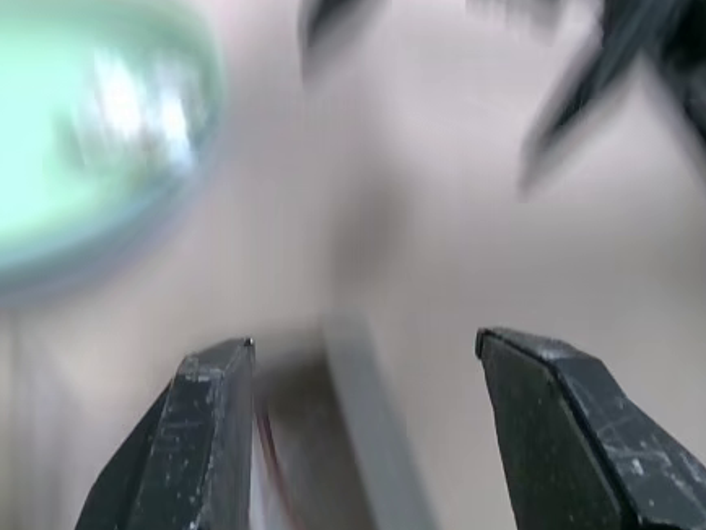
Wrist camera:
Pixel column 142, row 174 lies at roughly 9.2 inches from the camera.
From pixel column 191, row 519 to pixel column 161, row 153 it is 7.9 inches.
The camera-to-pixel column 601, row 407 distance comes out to 2.9 inches.
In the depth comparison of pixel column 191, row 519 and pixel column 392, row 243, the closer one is pixel column 191, row 519.
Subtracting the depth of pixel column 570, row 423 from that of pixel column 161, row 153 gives 6.6 inches.
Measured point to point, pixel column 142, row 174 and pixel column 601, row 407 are 7.8 inches apart.
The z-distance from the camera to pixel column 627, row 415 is 2.9 inches.
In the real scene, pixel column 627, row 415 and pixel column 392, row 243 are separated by 7.1 inches, point to point.
